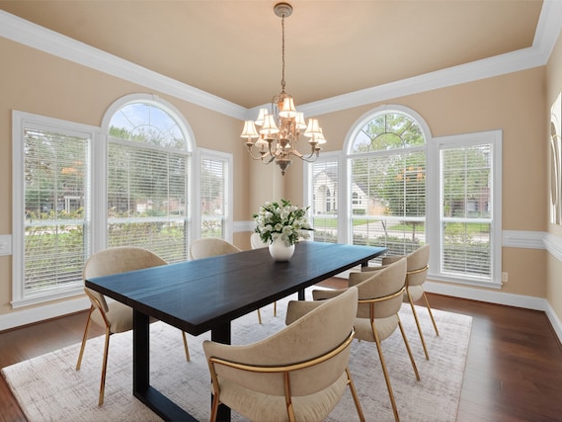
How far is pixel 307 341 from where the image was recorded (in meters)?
1.06

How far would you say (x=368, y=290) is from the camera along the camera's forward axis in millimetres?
1692

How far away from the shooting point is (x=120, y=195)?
3803 millimetres

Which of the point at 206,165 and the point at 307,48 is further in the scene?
the point at 206,165

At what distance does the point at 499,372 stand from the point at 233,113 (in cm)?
491

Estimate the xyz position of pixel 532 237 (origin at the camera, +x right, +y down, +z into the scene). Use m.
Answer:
(2.90, 0.31, 3.37)

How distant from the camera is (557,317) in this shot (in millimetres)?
2765

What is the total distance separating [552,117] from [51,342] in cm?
516

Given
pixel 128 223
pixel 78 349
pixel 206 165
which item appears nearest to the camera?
pixel 78 349

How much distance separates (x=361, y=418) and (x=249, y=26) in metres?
3.26

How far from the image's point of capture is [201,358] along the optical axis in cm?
237

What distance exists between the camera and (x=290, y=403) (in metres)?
1.07

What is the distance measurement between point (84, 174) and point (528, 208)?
16.9 feet

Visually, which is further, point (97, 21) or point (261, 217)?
point (97, 21)

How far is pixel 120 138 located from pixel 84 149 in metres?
0.46

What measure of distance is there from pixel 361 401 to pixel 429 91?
390 cm

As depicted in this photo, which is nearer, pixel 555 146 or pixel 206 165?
pixel 555 146

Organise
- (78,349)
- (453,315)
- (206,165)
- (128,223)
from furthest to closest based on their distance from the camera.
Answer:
(206,165)
(128,223)
(453,315)
(78,349)

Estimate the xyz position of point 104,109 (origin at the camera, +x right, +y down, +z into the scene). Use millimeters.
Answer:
(-2115, -1219, 3622)

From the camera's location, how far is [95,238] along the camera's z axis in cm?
353

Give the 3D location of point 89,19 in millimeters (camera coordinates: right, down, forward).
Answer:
(-1817, -1819, 2872)

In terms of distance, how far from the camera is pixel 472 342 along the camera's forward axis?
2.59 m

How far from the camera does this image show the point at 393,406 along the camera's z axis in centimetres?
164
